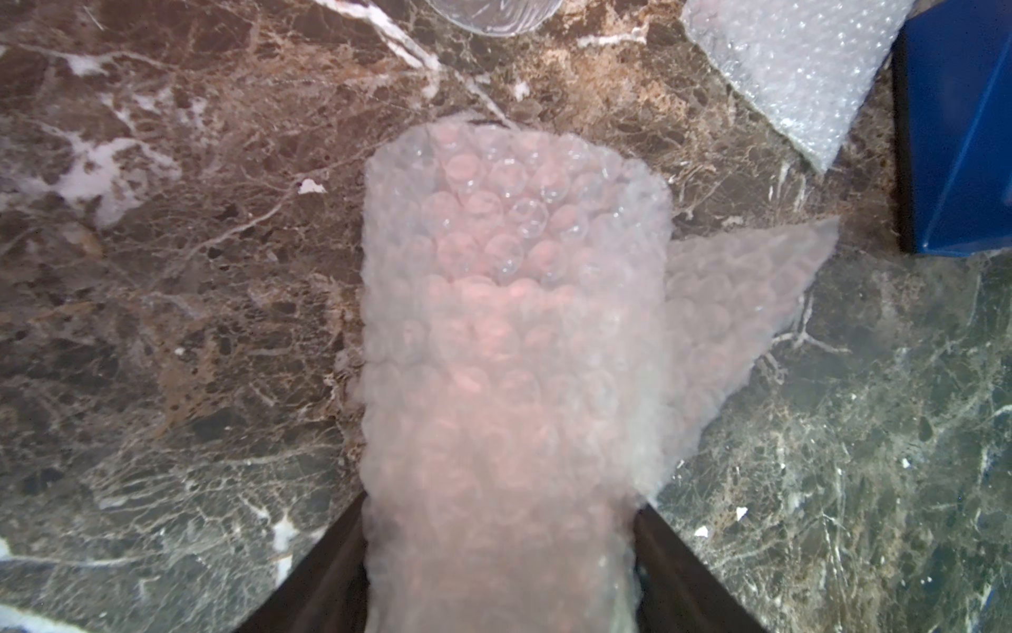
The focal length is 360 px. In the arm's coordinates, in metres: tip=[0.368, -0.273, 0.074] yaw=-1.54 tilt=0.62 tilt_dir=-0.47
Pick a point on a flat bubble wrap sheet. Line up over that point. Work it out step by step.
Flat bubble wrap sheet: pixel (794, 61)
Going straight down, the gripper lands at: (452, 443)
Error right in the image ≈ 0.197 m
Error up in the image ≈ 0.190 m
Image right, in the arm's axes = (cos(yaw), sin(yaw)) = (cos(-1.54), sin(-1.54)) = (0.031, -1.000)
Image up, in the arm's axes = (-sin(yaw), cos(yaw)) = (1.000, 0.031)
Move = error right × image right + error up × image up = 0.197 × (0.031, -1.000) + 0.190 × (1.000, 0.031) = (0.196, -0.191) m
Goal = tip + move = (0.368, -0.273) + (0.196, -0.191) = (0.564, -0.464) m
Distance to move = √(0.196² + (-0.191)²) = 0.274 m
Lined up before moving (within 0.02 m)? 0.274 ≥ 0.02, so no
